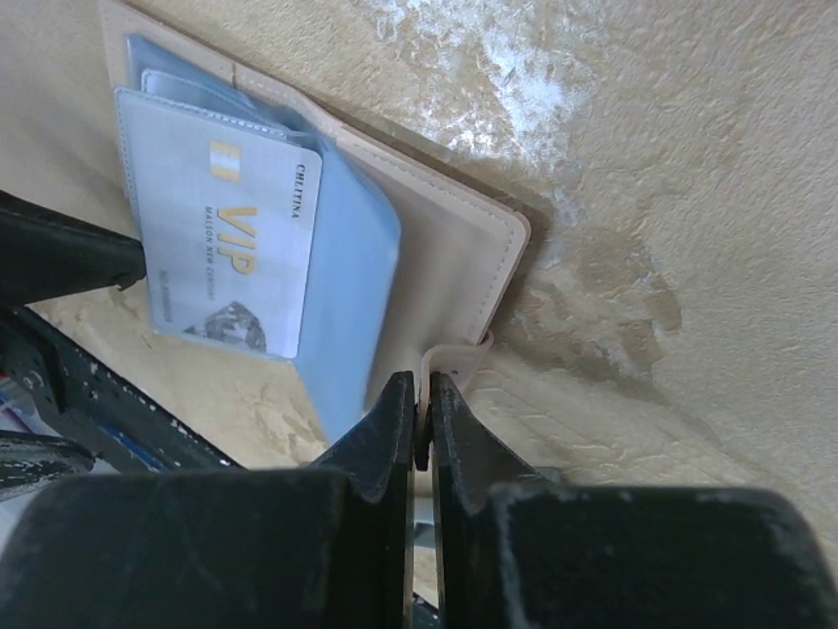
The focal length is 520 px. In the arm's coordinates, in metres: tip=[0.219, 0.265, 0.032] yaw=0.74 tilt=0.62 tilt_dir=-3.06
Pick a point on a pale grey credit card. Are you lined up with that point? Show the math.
Pale grey credit card: at (223, 189)
Where the gripper would land if lowered vertically: (458, 349)
Error right in the picture ≈ -0.065 m
Error up in the picture ≈ 0.049 m
Picture right, in the arm's axes = (cos(yaw), sin(yaw)) = (cos(0.74), sin(0.74)) = (0.738, 0.674)
Picture up, in the arm's axes = (-sin(yaw), cos(yaw)) = (-0.674, 0.738)
Move = error right × picture right + error up × picture up = -0.065 × (0.738, 0.674) + 0.049 × (-0.674, 0.738) = (-0.081, -0.008) m
Target = tip + move = (0.219, 0.265) + (-0.081, -0.008) = (0.138, 0.257) m
Length of the move = √((-0.081)² + (-0.008)²) = 0.081 m
Lined up (within 0.02 m)? 0.081 ≥ 0.02, so no
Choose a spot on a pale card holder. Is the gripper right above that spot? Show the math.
Pale card holder: at (414, 258)
Where the gripper would land if lowered vertically: (458, 349)
Error right in the picture ≈ -0.010 m
Error up in the picture ≈ 0.032 m
Picture right, in the arm's axes = (cos(yaw), sin(yaw)) = (cos(0.74), sin(0.74)) = (0.738, 0.674)
Picture up, in the arm's axes = (-sin(yaw), cos(yaw)) = (-0.674, 0.738)
Move = error right × picture right + error up × picture up = -0.010 × (0.738, 0.674) + 0.032 × (-0.674, 0.738) = (-0.029, 0.017) m
Target = tip + move = (0.219, 0.265) + (-0.029, 0.017) = (0.190, 0.282) m
Length of the move = √((-0.029)² + 0.017²) = 0.034 m
Lined up (within 0.02 m)? 0.034 ≥ 0.02, so no
